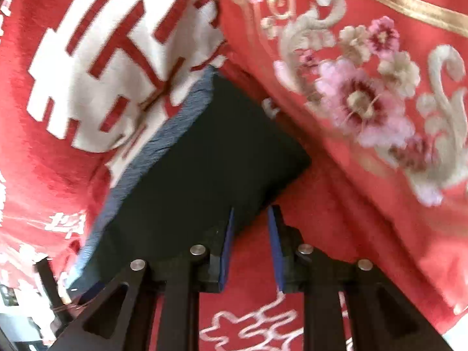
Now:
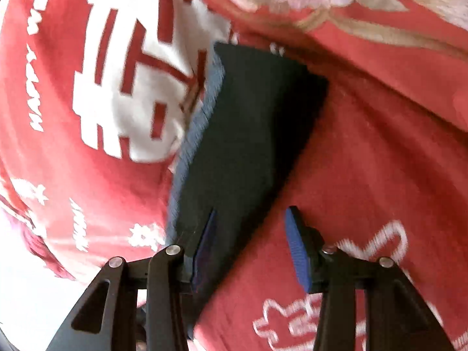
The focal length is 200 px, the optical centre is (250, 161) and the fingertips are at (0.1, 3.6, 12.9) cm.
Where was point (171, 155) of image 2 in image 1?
[111, 152]
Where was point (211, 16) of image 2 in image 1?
[209, 30]
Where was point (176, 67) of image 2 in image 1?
[154, 67]
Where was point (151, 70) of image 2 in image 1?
[128, 60]
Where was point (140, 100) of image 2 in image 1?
[105, 87]
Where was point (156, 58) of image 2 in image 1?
[138, 49]
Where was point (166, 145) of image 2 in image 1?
[110, 141]
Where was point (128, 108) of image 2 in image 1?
[90, 92]
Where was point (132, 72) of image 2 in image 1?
[109, 55]
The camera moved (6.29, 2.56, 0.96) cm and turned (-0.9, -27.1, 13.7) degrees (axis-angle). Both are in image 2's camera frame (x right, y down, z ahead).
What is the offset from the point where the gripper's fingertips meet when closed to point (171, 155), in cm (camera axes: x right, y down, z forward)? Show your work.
In image 1: (111, 152)
Lens distortion: too large to triangulate
Estimated depth ≈ 34.8 cm
Right of the camera ≈ -14.7 cm
Down from the camera ≈ -1.0 cm
From the fingertips = (right, down, depth) - fingertips = (-14.7, -1.0, 34.8) - (0.1, 3.6, 12.9) = (-14.8, -4.6, 21.9) cm
Would closing now pinch that exact spot? no
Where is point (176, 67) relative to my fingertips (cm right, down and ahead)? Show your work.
In image 1: (154, 67)
Lens distortion: too large to triangulate
Estimated depth ≈ 24.0 cm
Right of the camera ≈ -10.2 cm
Down from the camera ≈ -13.0 cm
From the fingertips = (right, down, depth) - fingertips = (-10.2, -13.0, 24.0) - (0.1, 3.6, 12.9) = (-10.3, -16.6, 11.1) cm
Would closing now pinch that exact spot? no
